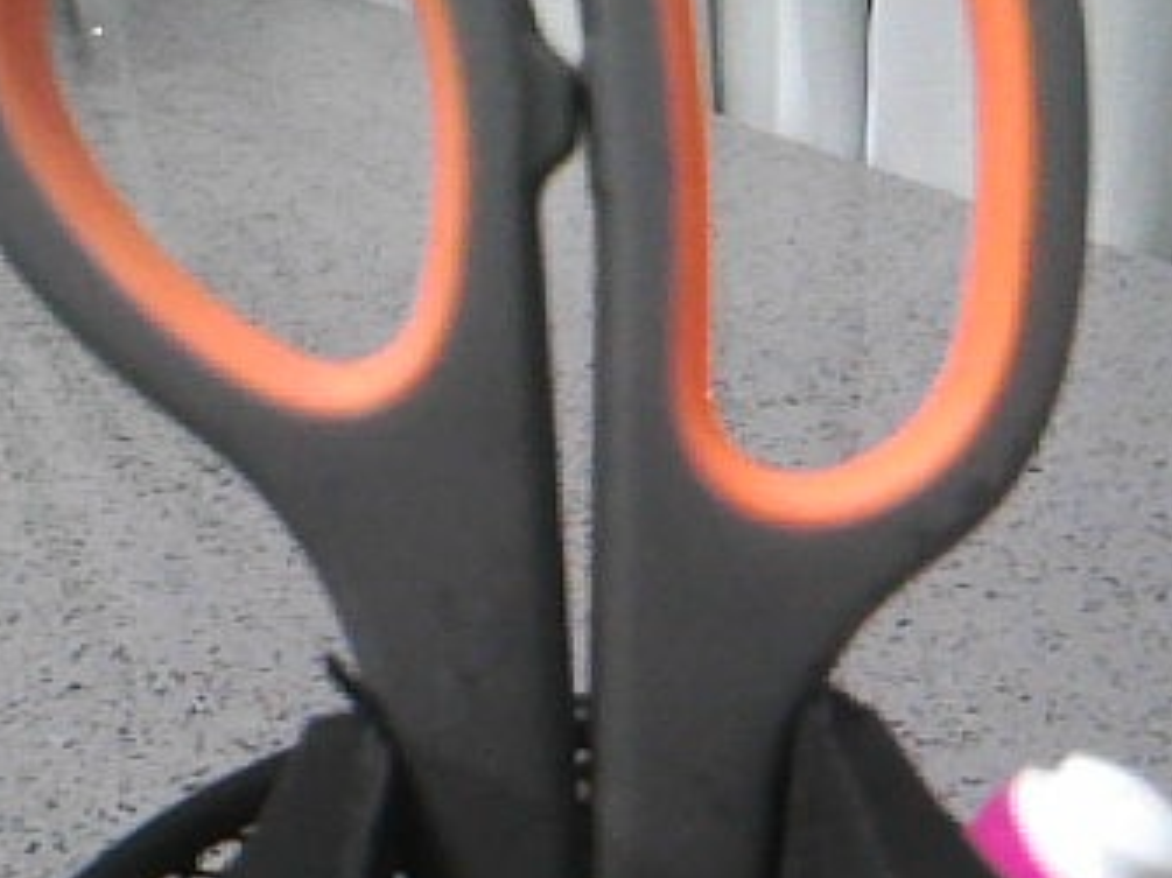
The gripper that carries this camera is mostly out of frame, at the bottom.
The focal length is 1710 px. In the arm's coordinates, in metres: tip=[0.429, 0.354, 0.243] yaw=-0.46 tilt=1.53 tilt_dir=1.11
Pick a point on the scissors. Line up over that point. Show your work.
Scissors: pixel (512, 271)
Spot straight below the gripper: (607, 841)
Offset right in the picture: about -0.002 m
Offset up in the picture: about -0.002 m
Picture right, in the arm's axes = (cos(yaw), sin(yaw)) = (cos(-0.46), sin(-0.46)) = (0.896, -0.444)
Picture up, in the arm's axes = (-sin(yaw), cos(yaw)) = (0.444, 0.896)
Move = offset right * picture right + offset up * picture up = -0.002 * (0.896, -0.444) + (-0.002) * (0.444, 0.896) = (-0.003, -0.001) m
Goal = tip + move = (0.429, 0.354) + (-0.003, -0.001) = (0.426, 0.353) m
Length of the move = sqrt((-0.003)^2 + (-0.001)^2) = 0.003 m
Lined up before the move (within 0.02 m)? 0.003 < 0.02, so yes
